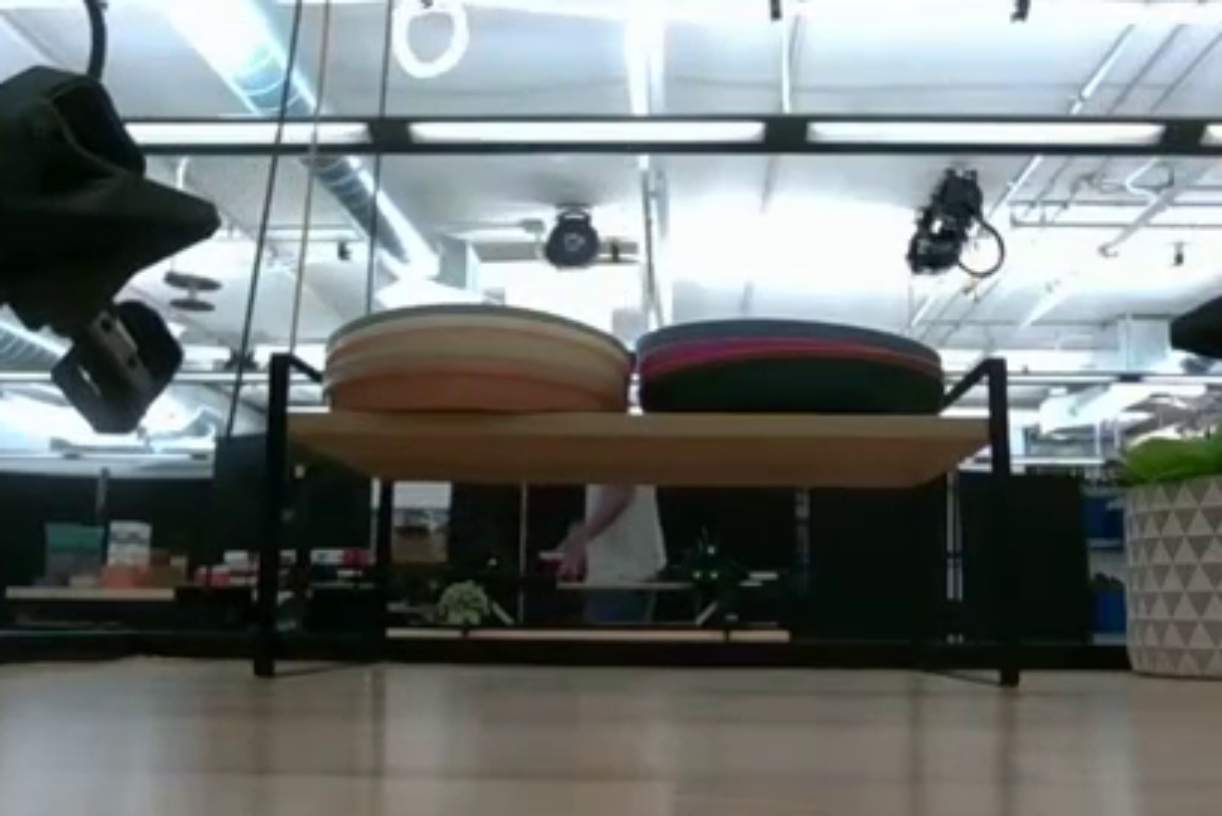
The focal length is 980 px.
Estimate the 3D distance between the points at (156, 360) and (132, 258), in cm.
10.5
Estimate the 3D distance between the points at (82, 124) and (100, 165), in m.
0.074
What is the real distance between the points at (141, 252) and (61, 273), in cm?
3.1
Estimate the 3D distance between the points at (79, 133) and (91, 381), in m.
0.103
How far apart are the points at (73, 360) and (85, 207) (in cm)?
9.4
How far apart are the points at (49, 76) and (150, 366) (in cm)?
12.3
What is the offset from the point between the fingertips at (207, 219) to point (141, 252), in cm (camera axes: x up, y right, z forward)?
-1.2, -2.4, 0.0
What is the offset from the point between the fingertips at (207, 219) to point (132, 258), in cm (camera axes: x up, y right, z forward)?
-1.4, -2.8, 0.1
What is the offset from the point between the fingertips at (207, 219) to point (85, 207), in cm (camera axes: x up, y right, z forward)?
0.0, -3.6, -1.5
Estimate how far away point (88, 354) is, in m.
0.415
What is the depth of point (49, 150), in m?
0.356
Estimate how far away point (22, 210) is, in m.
0.337
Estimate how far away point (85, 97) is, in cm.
40.5
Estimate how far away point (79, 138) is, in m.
0.408
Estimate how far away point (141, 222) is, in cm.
34.7
